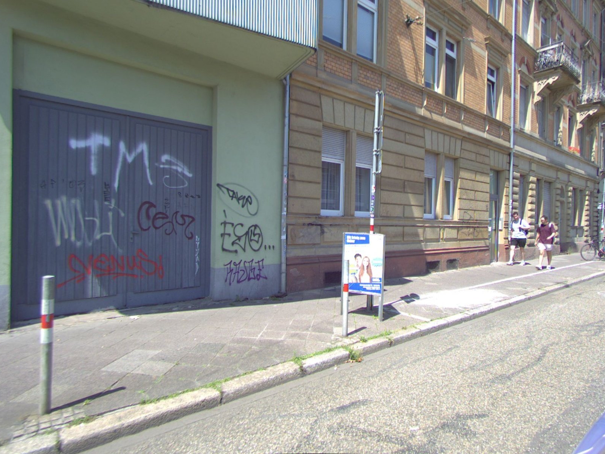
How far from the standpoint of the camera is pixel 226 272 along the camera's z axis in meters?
6.50

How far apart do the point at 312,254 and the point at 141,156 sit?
3633 mm

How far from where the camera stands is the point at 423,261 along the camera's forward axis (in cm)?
1018

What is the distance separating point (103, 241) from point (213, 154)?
2.14 meters

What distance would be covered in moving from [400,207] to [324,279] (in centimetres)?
306

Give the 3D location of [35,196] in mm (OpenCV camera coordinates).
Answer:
(-3438, -376, 4990)

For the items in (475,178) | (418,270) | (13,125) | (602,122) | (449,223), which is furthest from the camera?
(602,122)

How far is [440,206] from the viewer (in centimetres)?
1089

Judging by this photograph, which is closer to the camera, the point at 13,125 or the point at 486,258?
the point at 13,125

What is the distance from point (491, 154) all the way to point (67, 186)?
12.5 meters

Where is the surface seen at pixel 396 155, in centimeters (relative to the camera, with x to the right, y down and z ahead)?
(241, -175, 945)

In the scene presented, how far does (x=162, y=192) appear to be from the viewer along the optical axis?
5.99 m

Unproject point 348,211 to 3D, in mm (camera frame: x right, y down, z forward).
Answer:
(1045, -339, 8471)

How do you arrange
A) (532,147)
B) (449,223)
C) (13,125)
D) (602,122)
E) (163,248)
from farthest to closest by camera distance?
1. (602,122)
2. (532,147)
3. (449,223)
4. (163,248)
5. (13,125)

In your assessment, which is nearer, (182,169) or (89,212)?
(89,212)

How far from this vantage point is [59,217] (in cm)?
518

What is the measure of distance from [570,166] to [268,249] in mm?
17791

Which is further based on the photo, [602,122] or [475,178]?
[602,122]

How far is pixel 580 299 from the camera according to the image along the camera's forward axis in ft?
24.8

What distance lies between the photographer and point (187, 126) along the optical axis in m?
6.23

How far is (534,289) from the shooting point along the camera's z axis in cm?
836

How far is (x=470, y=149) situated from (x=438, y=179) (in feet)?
6.71

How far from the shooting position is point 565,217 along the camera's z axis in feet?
60.8
